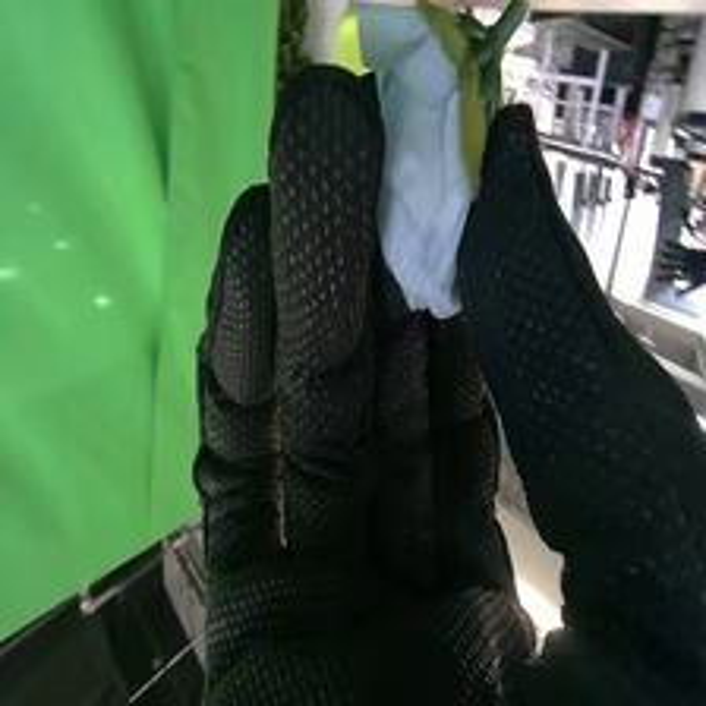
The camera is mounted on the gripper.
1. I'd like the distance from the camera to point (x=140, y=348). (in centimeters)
About 101.1cm
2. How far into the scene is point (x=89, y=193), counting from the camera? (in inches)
About 34.2in
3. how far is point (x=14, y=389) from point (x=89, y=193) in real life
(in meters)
About 0.306m
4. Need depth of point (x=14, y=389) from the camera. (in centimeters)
About 82.4cm
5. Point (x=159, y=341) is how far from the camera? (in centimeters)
About 105.0cm
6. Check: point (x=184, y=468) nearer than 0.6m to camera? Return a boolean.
False
